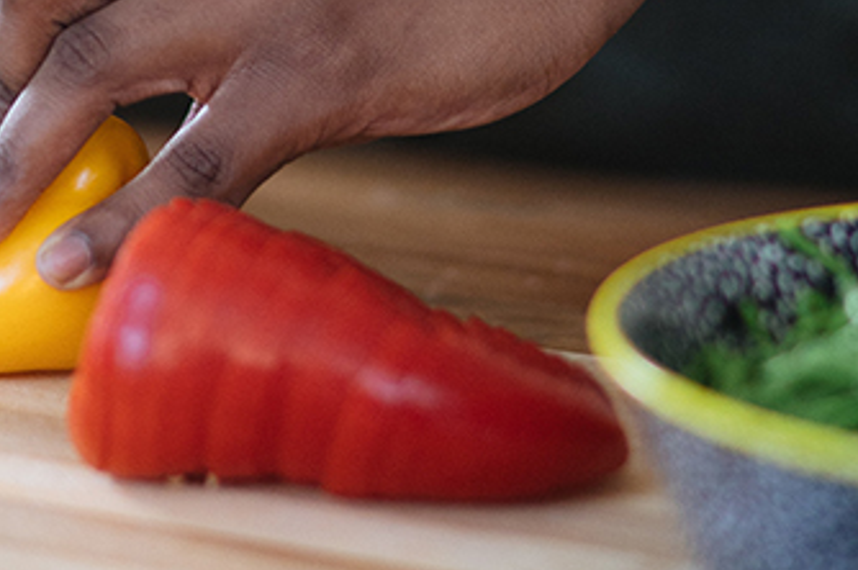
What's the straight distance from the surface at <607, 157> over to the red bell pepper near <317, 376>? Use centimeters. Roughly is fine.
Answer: About 30 centimetres.
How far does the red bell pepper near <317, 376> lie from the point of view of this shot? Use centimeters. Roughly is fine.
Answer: About 58 centimetres.
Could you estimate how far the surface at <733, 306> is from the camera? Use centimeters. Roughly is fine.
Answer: About 56 centimetres.
